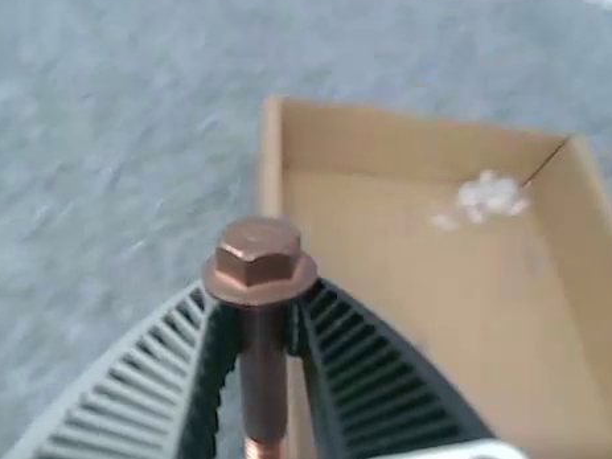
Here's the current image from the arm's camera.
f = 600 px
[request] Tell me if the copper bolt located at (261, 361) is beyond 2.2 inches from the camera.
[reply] Yes.
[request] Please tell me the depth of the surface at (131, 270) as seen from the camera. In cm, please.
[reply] Roughly 26.7 centimetres.
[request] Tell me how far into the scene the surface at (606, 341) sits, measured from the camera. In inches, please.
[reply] The depth is 10.9 inches.
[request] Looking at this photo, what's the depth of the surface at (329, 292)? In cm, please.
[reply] Close to 11.7 centimetres.
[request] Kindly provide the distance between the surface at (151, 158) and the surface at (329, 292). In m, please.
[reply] Looks like 0.222 metres.
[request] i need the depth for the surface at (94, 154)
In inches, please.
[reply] Roughly 12.2 inches.
